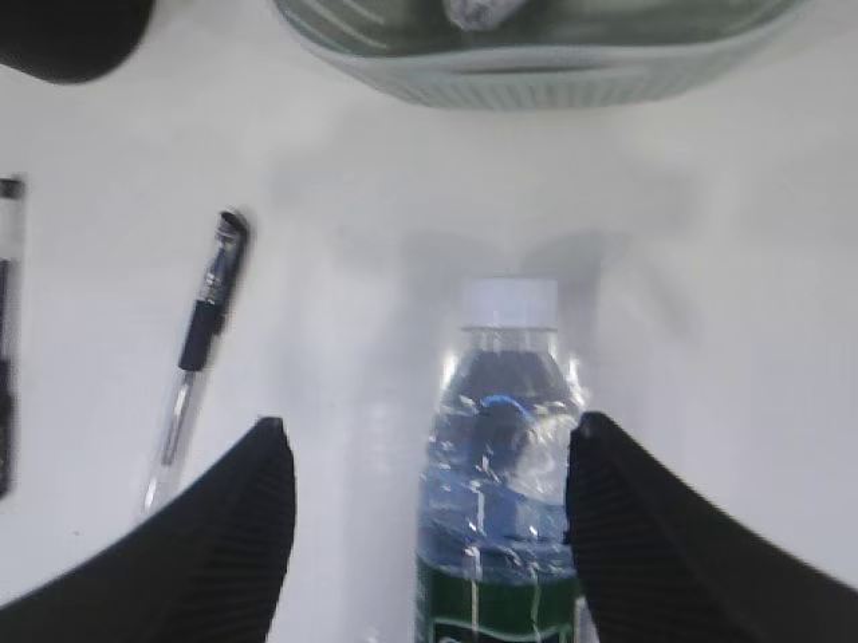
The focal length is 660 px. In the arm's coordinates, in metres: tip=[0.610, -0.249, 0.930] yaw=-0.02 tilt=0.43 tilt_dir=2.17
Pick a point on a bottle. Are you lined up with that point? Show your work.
Bottle: pixel (504, 442)
Where the gripper would land: (496, 351)
Offset right in the picture ≈ 0.004 m
Offset up in the picture ≈ -0.028 m
Picture right, in the arm's axes = (cos(yaw), sin(yaw)) = (cos(-0.02), sin(-0.02)) = (1.000, -0.020)
Picture up, in the arm's axes = (-sin(yaw), cos(yaw)) = (0.020, 1.000)
Move = offset right · picture right + offset up · picture up = 0.004 · (1.000, -0.020) + (-0.028) · (0.020, 1.000) = (0.003, -0.028) m
Target = tip + move = (0.610, -0.249) + (0.003, -0.028) = (0.613, -0.277) m
Distance to move = √(0.003² + (-0.028)²) = 0.028 m
Lined up (within 0.02 m)? 0.028 ≥ 0.02, so no
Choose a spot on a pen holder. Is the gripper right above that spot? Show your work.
Pen holder: pixel (69, 34)
Where the gripper would land: (496, 351)
Offset right in the picture ≈ -0.174 m
Offset up in the picture ≈ 0.120 m
Picture right, in the arm's axes = (cos(yaw), sin(yaw)) = (cos(-0.02), sin(-0.02)) = (1.000, -0.020)
Picture up, in the arm's axes = (-sin(yaw), cos(yaw)) = (0.020, 1.000)
Move = offset right · picture right + offset up · picture up = -0.174 · (1.000, -0.020) + 0.120 · (0.020, 1.000) = (-0.172, 0.123) m
Target = tip + move = (0.610, -0.249) + (-0.172, 0.123) = (0.438, -0.126) m
Distance to move = √((-0.172)² + 0.123²) = 0.211 m
Lined up (within 0.02 m)? 0.211 ≥ 0.02, so no
